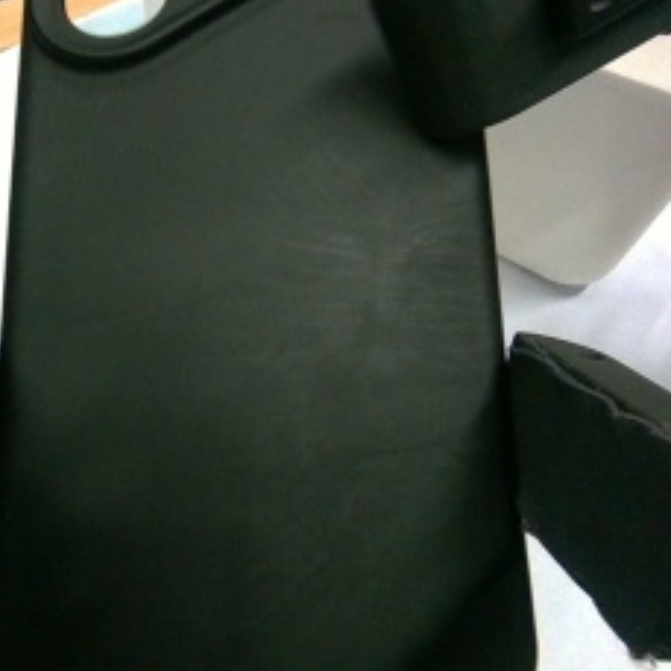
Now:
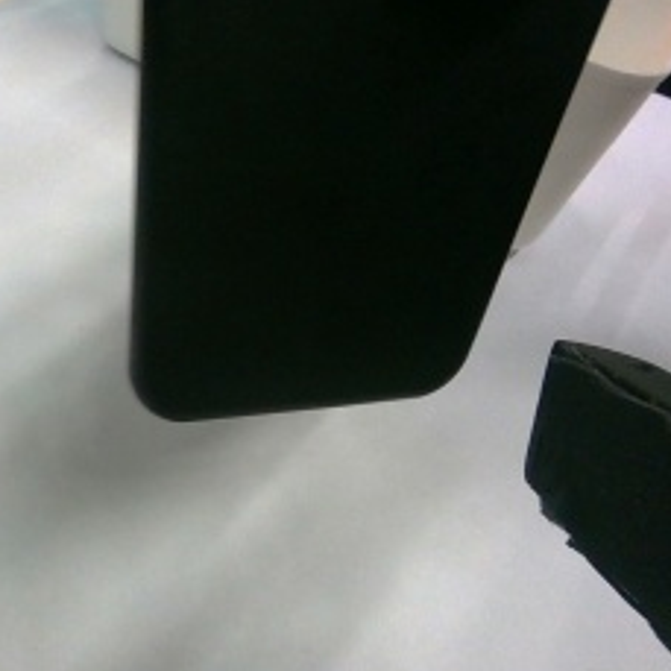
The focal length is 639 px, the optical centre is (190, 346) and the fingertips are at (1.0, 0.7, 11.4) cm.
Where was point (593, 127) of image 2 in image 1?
[669, 159]
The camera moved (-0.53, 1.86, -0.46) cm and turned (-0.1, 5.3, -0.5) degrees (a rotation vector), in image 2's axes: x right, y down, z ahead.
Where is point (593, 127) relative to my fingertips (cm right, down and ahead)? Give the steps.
Match in image 1: (669, 159)
Lens distortion: small
Without the rotation = (669, 159) rotated by (0.1, -5.3, 0.5) degrees = (584, 173)
Shift in y = 173 - 127 = 46 px
Pixels from centre = 173 - 346 = -173 px
Depth = (focal length · move down - pixels from centre · move ahead) / shift = (639 · 1.86 - (-173) · (-0.46)) / 46 = (1188.54 - 79.58) / 46 = 1108.96 / 46 = 24.1 cm
Right of the camera ≈ 15.4 cm
Down from the camera ≈ -8.4 cm
From the fingertips = (right, down, depth) - fingertips = (15.4, -8.4, 24.1) - (1.0, 0.7, 11.4) = (14.4, -9.1, 12.7) cm
Would closing now pinch that exact spot? no
